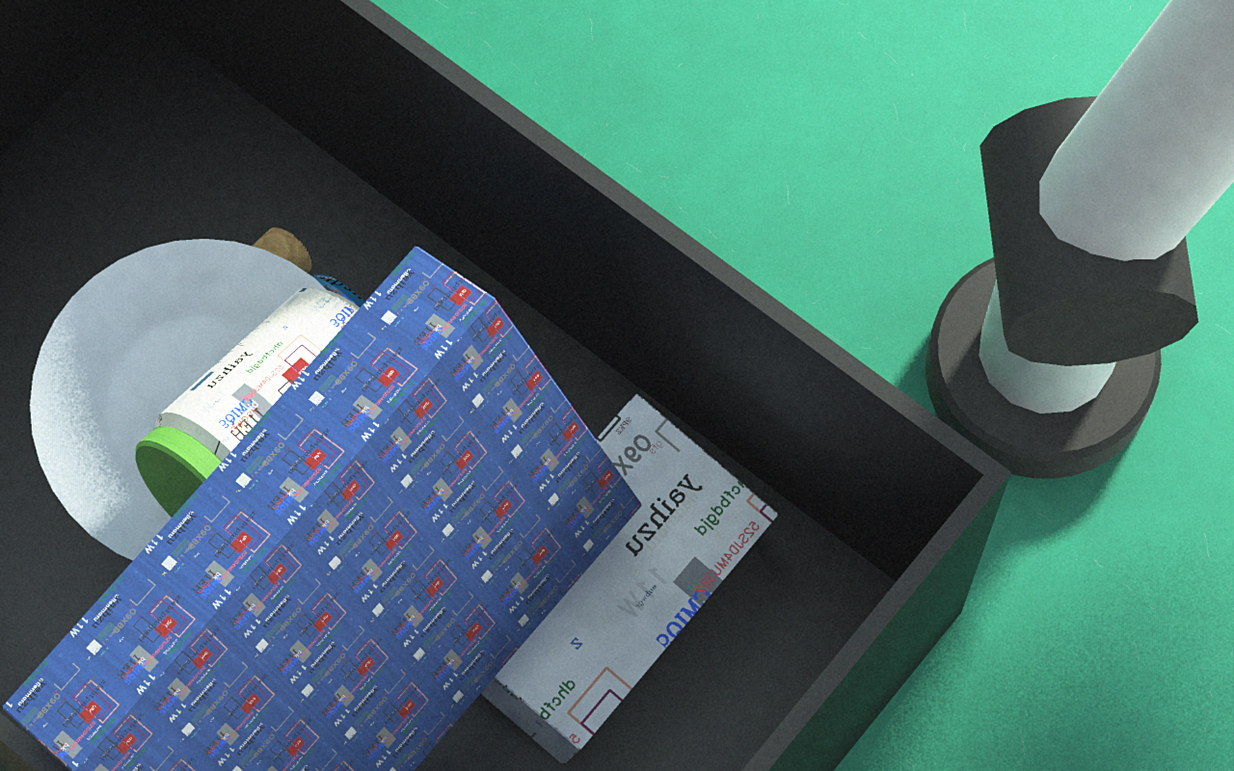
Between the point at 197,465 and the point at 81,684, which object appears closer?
the point at 81,684

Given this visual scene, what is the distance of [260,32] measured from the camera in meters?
1.70

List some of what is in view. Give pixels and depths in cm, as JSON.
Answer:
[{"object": "box", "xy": [630, 584], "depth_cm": 161.7}]

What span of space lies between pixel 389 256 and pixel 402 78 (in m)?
0.18

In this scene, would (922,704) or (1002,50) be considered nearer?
(922,704)

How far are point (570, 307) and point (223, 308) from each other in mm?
191

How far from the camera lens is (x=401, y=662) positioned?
4.938ft

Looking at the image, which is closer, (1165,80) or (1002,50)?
(1165,80)

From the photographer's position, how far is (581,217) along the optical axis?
5.184 feet

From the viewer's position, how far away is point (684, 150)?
1787mm

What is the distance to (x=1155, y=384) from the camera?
170.0 cm

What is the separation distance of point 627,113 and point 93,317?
1.137ft

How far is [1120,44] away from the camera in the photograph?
181.5 cm

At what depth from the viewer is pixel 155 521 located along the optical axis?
5.313ft

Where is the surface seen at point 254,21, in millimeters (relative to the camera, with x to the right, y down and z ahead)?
(-197, -198, 1690)

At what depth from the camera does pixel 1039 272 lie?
4.969 ft

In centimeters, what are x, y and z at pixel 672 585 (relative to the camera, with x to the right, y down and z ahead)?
(2.9, 10.4, 162.1)

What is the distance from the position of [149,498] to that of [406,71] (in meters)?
0.26
